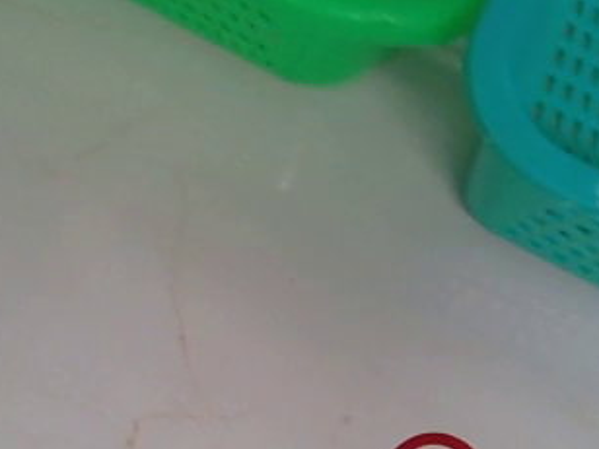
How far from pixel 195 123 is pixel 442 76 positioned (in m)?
0.10

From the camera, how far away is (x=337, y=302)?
0.927ft

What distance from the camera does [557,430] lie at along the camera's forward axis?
0.914ft

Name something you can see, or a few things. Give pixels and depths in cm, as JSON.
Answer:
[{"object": "perforated green basket", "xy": [292, 16], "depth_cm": 21.9}]

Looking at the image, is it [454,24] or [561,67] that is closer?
[454,24]

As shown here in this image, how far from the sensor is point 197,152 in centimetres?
29.5

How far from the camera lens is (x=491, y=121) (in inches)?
7.62

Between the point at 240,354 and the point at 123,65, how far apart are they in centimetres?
12.2

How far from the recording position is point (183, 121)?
0.30 metres

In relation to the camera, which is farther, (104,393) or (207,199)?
(207,199)

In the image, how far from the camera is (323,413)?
10.53 inches

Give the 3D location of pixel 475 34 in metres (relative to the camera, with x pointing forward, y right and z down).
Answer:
(0.203, 0.046, -0.050)

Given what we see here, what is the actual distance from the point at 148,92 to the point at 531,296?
0.553 feet

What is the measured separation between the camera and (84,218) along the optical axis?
0.28 meters

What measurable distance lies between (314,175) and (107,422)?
11.9 cm

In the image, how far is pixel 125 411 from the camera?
0.844 feet

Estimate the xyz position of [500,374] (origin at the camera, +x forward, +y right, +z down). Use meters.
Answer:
(0.283, 0.076, 0.057)

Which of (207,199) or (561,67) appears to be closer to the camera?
(207,199)
